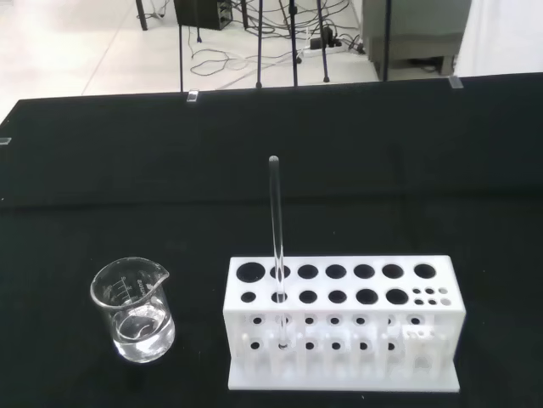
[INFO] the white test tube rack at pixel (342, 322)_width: 13 cm
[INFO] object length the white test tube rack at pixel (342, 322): 23 cm
